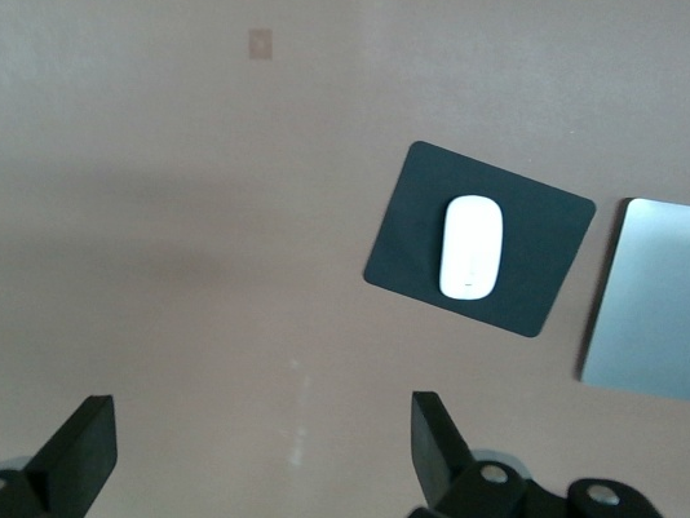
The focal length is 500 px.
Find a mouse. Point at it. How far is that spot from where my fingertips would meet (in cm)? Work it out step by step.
Where the fingertips would meet: at (265, 402), depth ~ 16.4 cm
Mouse: at (473, 248), depth ~ 51.0 cm
Forward = object depth - fingertip depth = 51.0 - 16.4 = 34.6 cm
Right of the fingertips ~ 19.0 cm
Down from the fingertips ~ -2.6 cm
Total distance = sqrt(forward**2 + right**2 + down**2) = sqrt(34.6**2 + 19.0**2 + (-2.6)**2) = 39.6 cm
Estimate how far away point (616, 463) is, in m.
0.567
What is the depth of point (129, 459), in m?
0.602
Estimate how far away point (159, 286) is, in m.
0.562
